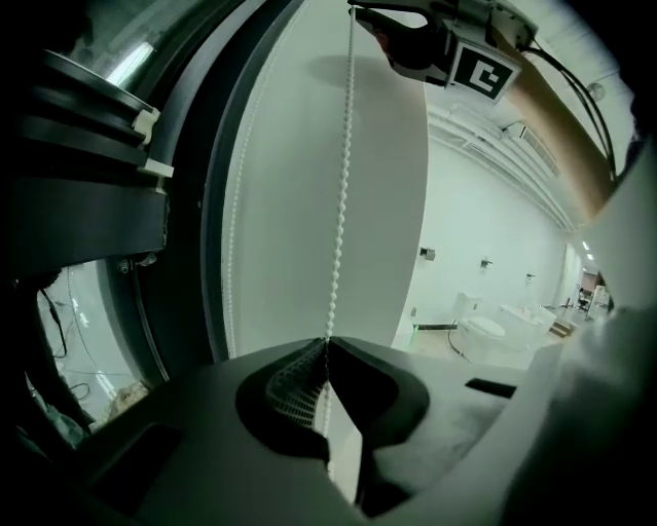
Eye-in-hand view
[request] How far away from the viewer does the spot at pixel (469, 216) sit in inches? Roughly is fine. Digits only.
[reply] 65
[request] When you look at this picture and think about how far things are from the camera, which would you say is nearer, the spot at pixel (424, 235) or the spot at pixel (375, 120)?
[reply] spot at pixel (375, 120)
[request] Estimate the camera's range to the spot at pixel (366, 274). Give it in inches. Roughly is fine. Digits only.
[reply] 7
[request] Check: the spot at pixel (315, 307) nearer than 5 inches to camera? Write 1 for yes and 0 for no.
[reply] 0
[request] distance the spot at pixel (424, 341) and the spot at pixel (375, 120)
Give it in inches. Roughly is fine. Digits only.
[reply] 100
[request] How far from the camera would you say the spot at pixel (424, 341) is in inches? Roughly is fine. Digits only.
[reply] 74
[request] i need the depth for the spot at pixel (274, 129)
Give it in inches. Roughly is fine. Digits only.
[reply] 6
